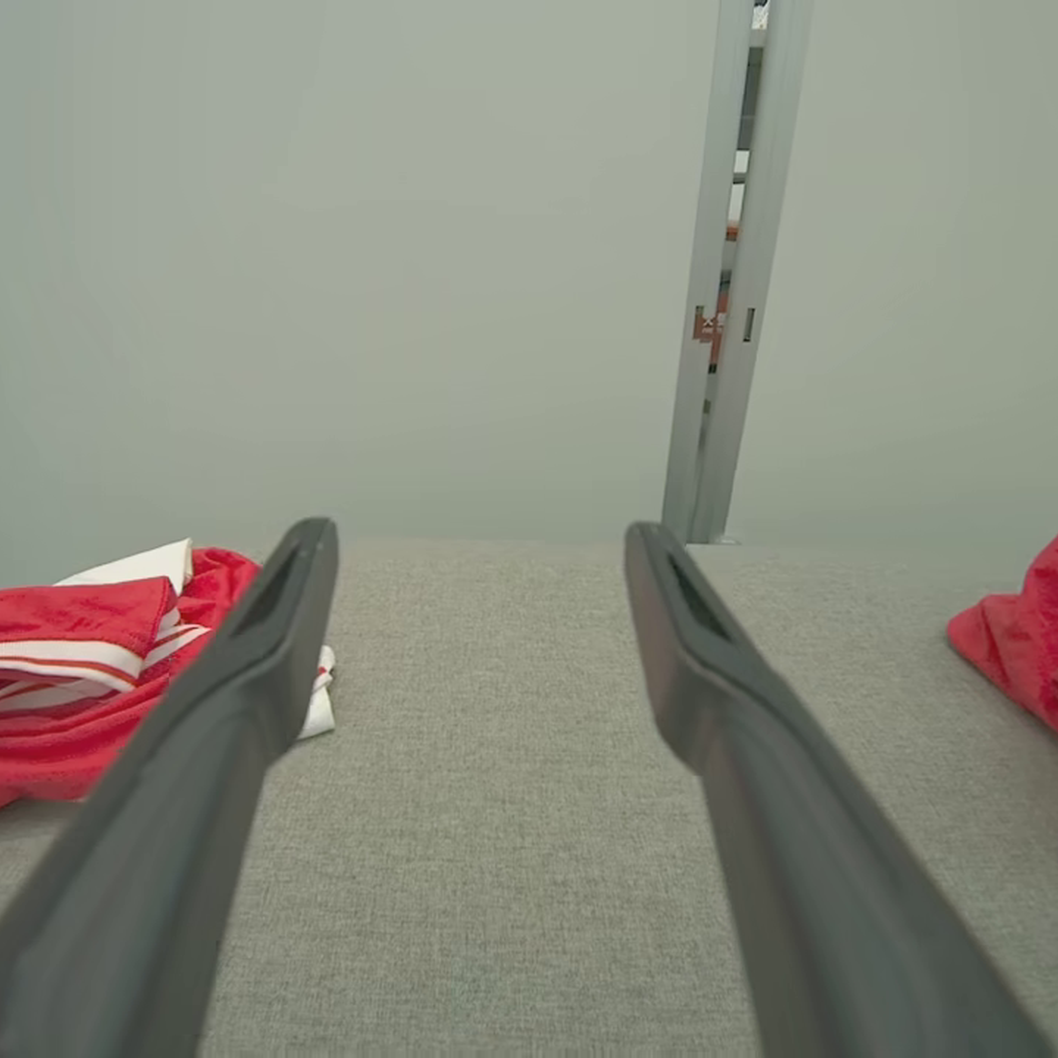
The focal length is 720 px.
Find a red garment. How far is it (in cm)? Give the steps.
Position in the image: (30, 725)
Endpoints: (16, 590), (61, 798)
Span in the image = √((61 − 16)² + (798 − 590)²) = 213 px
True span ≈ 8.8 cm
Distance = focal length × true span / span in the image = 720 × 8.8 / 213 = 29.7 cm
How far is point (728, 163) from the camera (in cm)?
67.9
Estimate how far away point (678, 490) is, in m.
0.806
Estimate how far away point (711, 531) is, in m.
0.816
